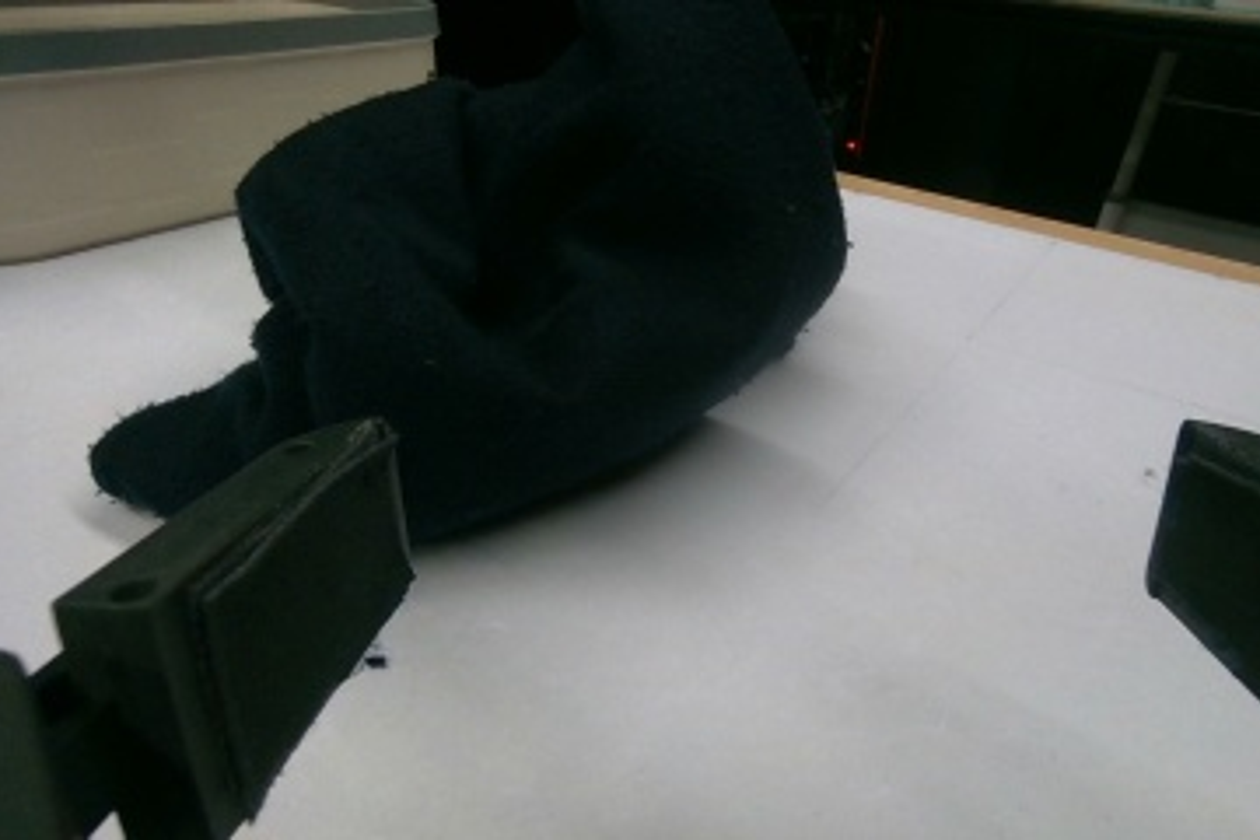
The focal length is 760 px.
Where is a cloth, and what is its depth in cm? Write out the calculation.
Pixel: (551, 264)
Edge pixels: (331, 117), (615, 468)
Apparent span = √((615 − 331)² + (468 − 117)²) = 452 px
Actual span ≈ 11.7 cm
Distance = focal length × actual span ÷ apparent span = 760 × 11.7 ÷ 452 = 19.7 cm
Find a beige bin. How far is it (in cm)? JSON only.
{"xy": [166, 141], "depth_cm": 34.7}
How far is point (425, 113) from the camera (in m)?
0.20
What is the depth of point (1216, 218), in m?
1.44
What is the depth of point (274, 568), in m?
0.07
